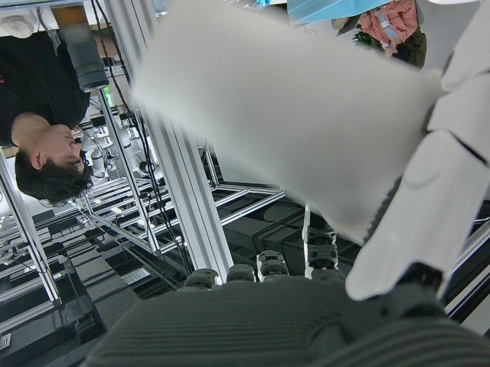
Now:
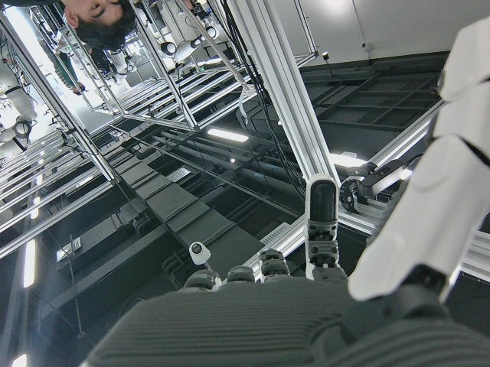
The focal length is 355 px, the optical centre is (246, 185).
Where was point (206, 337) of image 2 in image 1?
on the gripper
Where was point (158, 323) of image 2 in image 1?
on the gripper
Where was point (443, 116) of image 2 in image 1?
moved
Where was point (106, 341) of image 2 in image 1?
on the gripper
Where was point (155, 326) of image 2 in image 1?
on the gripper
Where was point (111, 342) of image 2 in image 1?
on the gripper
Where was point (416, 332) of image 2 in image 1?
on the gripper
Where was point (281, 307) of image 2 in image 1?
on the gripper
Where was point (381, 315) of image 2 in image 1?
on the gripper
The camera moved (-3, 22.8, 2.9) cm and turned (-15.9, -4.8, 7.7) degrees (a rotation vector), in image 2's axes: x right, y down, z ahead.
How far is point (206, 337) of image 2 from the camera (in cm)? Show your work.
Same point in image 1: it moves with the camera, so can't triangulate
Estimated depth ≈ 10.2 cm
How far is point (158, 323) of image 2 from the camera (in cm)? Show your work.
Same point in image 1: it moves with the camera, so can't triangulate
Estimated depth ≈ 10.6 cm
